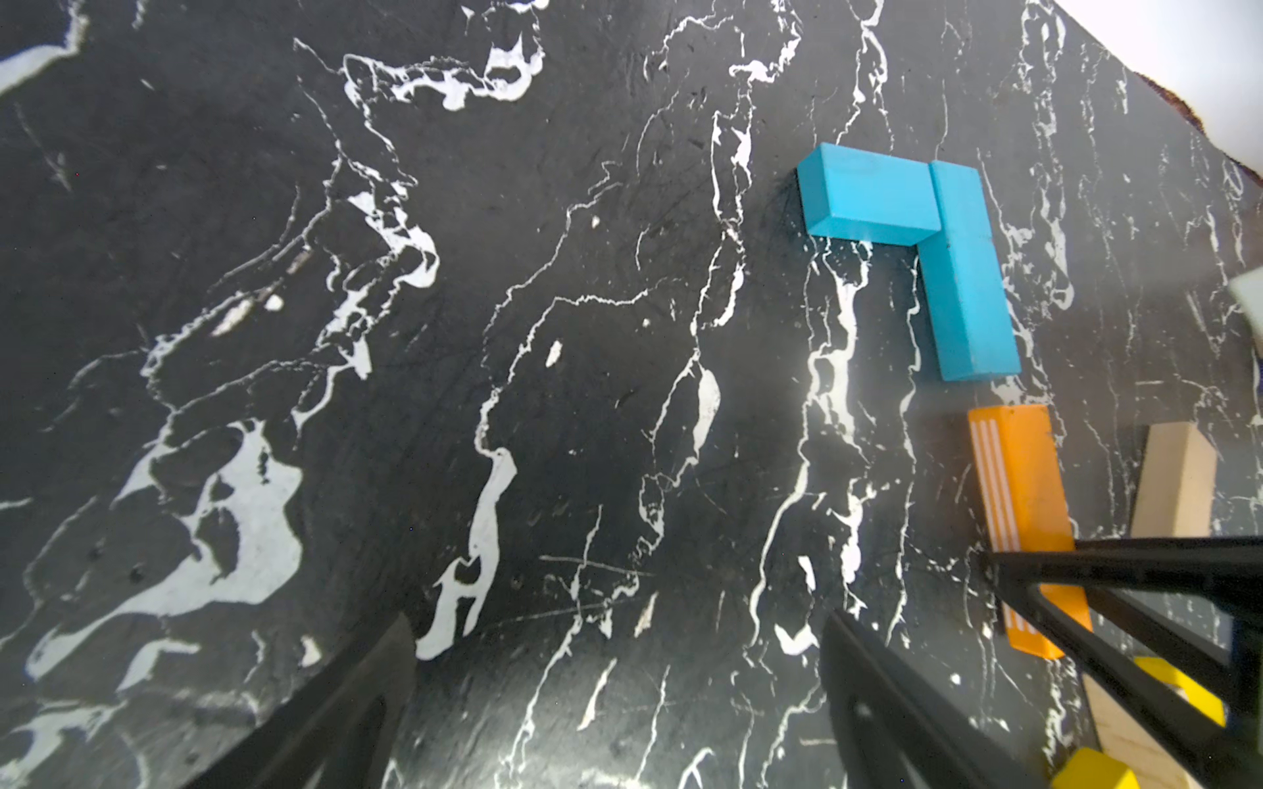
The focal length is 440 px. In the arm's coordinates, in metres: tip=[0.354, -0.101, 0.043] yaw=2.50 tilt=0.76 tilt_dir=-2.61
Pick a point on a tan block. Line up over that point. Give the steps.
Tan block: pixel (1125, 738)
Where the gripper would land: (576, 598)
Offset right in the picture ~ 0.220 m
Offset up in the picture ~ -0.061 m
Picture right, in the arm's axes = (cos(yaw), sin(yaw)) = (cos(2.50), sin(2.50)) = (-0.801, 0.598)
Picture up, in the arm's axes = (-sin(yaw), cos(yaw)) = (-0.598, -0.801)
Move = offset right * picture right + offset up * picture up = 0.220 * (-0.801, 0.598) + (-0.061) * (-0.598, -0.801) = (-0.140, 0.180) m
New position = tip + move = (0.354, -0.101) + (-0.140, 0.180) = (0.214, 0.079) m
Length of the move = sqrt((-0.140)**2 + 0.180**2) = 0.228 m
Lined up already (within 0.02 m)? 0.228 >= 0.02, so no
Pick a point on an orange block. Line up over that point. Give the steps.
Orange block: pixel (1015, 448)
Where the gripper would land: (576, 598)
Offset right in the picture ~ 0.158 m
Offset up in the picture ~ 0.042 m
Picture right, in the arm's axes = (cos(yaw), sin(yaw)) = (cos(2.50), sin(2.50)) = (-0.801, 0.598)
Picture up, in the arm's axes = (-sin(yaw), cos(yaw)) = (-0.598, -0.801)
Move = offset right * picture right + offset up * picture up = 0.158 * (-0.801, 0.598) + 0.042 * (-0.598, -0.801) = (-0.152, 0.061) m
New position = tip + move = (0.354, -0.101) + (-0.152, 0.061) = (0.202, -0.040) m
Length of the move = sqrt((-0.152)**2 + 0.061**2) = 0.164 m
Lined up already (within 0.02 m)? 0.164 >= 0.02, so no
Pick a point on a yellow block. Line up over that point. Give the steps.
Yellow block: pixel (1094, 763)
Where the gripper would land: (576, 598)
Offset right in the picture ~ 0.204 m
Offset up in the picture ~ -0.068 m
Picture right, in the arm's axes = (cos(yaw), sin(yaw)) = (cos(2.50), sin(2.50)) = (-0.801, 0.598)
Picture up, in the arm's axes = (-sin(yaw), cos(yaw)) = (-0.598, -0.801)
Move = offset right * picture right + offset up * picture up = 0.204 * (-0.801, 0.598) + (-0.068) * (-0.598, -0.801) = (-0.123, 0.176) m
New position = tip + move = (0.354, -0.101) + (-0.123, 0.176) = (0.231, 0.075) m
Length of the move = sqrt((-0.123)**2 + 0.176**2) = 0.215 m
Lined up already (within 0.02 m)? 0.215 >= 0.02, so no
